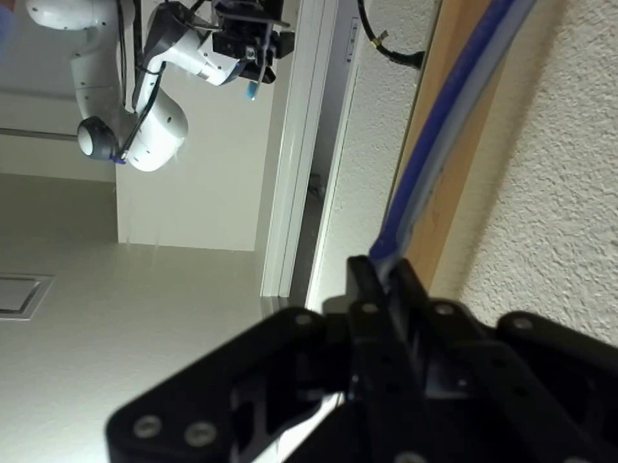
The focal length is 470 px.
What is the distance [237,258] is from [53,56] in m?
2.033

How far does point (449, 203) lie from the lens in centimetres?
46.4

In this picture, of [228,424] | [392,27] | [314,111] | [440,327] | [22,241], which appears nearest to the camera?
[228,424]

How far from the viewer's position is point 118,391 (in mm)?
1947

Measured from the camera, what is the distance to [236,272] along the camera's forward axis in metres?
2.811

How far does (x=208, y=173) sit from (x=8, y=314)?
126.8 cm

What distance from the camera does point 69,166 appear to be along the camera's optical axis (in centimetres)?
372.5

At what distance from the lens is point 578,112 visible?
0.371m

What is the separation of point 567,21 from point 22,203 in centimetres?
369.2

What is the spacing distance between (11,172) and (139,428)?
436.0 cm

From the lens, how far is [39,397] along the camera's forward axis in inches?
74.09

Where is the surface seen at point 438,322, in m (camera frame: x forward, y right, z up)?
(0.122, 0.033, -0.023)

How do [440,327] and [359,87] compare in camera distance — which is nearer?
[440,327]

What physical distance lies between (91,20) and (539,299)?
4.164 feet

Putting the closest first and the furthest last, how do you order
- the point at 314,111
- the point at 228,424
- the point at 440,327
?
the point at 228,424
the point at 440,327
the point at 314,111

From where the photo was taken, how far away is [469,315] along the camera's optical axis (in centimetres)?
12.6

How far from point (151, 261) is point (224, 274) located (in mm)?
458

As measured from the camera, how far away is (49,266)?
2.679 m

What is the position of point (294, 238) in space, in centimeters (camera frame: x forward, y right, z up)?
(225.8, -7.0, -3.3)

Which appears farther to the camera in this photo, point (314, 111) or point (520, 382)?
point (314, 111)

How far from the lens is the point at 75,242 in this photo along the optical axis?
294.0 cm

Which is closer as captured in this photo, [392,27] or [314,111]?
[392,27]

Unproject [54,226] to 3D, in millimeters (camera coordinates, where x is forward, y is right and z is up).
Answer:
(3073, -1676, 31)
